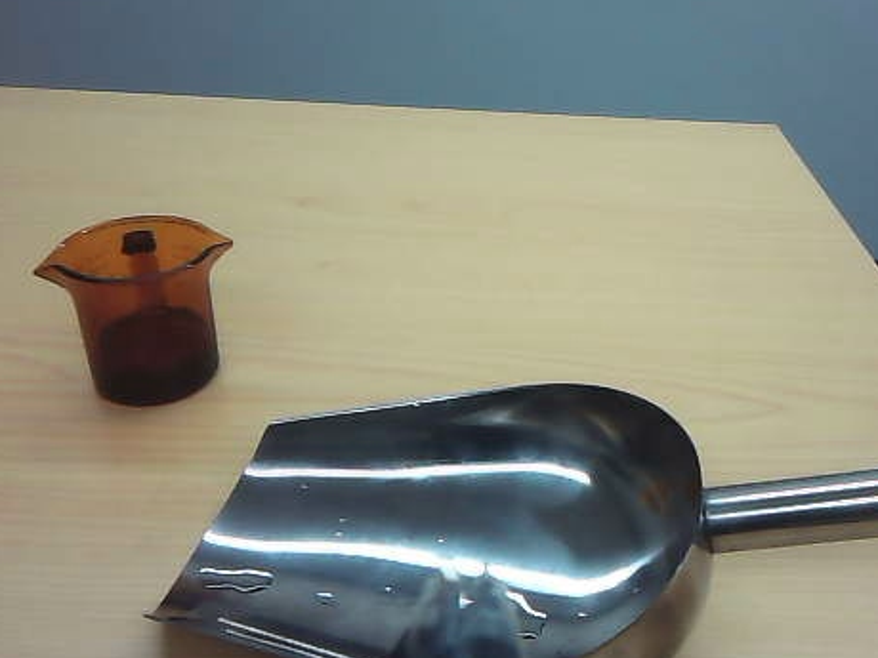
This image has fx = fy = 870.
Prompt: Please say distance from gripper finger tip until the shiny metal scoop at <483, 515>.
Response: Approximately 21 cm

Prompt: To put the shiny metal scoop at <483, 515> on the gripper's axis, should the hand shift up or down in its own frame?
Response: Down

